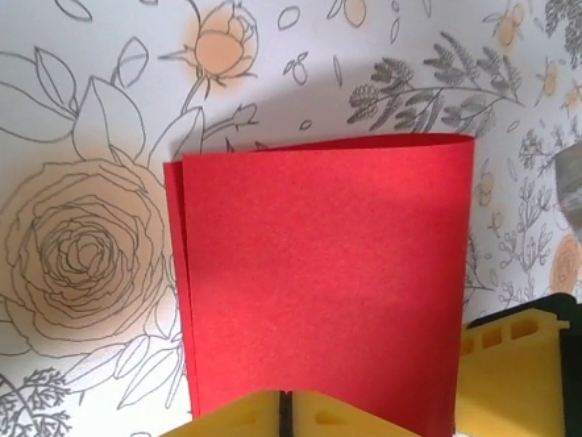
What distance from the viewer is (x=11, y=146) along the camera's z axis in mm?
92

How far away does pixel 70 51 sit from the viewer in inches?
3.81

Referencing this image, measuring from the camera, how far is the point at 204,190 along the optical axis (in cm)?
11.8

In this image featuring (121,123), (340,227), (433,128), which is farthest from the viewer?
(433,128)

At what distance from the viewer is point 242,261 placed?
12.4 centimetres

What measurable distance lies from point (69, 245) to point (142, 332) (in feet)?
0.088

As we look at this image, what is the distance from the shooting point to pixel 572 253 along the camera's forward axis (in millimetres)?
284

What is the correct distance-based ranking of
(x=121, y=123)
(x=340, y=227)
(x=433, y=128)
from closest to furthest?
(x=121, y=123) < (x=340, y=227) < (x=433, y=128)

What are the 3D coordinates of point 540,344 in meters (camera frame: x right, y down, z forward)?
(0.081, 0.041, 0.167)

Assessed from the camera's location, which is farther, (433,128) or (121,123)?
(433,128)

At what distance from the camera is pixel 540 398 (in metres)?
0.173

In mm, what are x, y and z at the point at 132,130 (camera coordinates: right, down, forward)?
(-33, -18, 107)

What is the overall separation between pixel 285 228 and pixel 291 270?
0.011 metres

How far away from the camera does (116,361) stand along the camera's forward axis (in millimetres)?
111

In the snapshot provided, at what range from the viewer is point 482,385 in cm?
18.0

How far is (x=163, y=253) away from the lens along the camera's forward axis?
116 mm

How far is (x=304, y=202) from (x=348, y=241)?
15mm

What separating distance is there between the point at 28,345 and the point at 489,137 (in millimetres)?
179

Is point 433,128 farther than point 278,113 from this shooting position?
Yes

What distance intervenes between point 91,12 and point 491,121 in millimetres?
160

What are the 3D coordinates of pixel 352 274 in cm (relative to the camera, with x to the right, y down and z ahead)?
(1.5, 1.4, 12.9)

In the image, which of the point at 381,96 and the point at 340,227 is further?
the point at 381,96

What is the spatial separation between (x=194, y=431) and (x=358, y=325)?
6.5 cm
